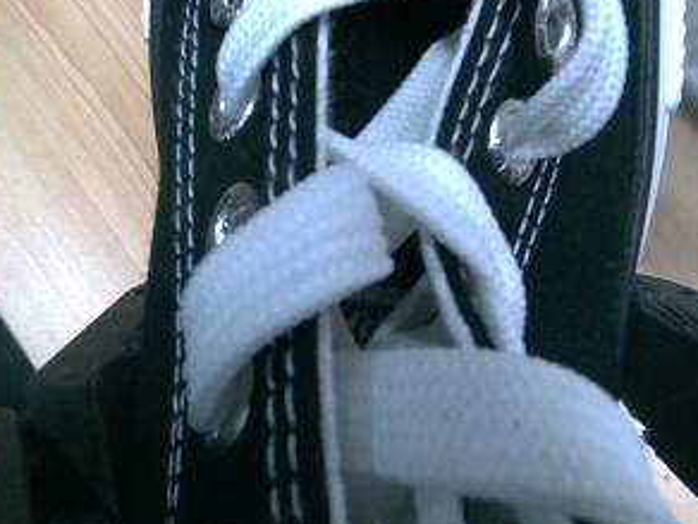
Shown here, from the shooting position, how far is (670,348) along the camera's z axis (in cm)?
7.7

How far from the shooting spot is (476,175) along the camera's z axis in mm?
67

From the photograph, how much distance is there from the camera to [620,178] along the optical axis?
0.070 m

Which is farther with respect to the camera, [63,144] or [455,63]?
[63,144]

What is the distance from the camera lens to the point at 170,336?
0.063 meters

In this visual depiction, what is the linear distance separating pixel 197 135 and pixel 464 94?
33 millimetres

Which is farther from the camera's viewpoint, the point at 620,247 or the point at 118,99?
the point at 118,99

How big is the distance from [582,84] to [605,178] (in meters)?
0.014

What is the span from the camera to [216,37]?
0.062 m

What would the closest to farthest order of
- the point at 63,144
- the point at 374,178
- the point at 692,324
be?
the point at 374,178 → the point at 692,324 → the point at 63,144

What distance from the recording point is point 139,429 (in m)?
0.065

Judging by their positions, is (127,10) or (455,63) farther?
(127,10)

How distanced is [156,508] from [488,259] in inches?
1.93

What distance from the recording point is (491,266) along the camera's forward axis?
6.0 cm

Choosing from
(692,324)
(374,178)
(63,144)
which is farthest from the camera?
(63,144)

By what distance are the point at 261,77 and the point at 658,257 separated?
20.0 centimetres

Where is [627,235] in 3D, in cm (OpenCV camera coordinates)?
(3.9, -0.4, 7.2)

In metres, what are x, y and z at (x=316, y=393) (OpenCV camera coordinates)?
(-0.003, 0.013, 0.052)

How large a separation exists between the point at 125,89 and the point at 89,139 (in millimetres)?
28

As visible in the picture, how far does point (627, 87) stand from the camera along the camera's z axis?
0.224ft

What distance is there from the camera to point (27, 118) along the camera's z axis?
0.239 meters

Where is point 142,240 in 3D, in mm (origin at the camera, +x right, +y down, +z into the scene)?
(-89, -9, 226)
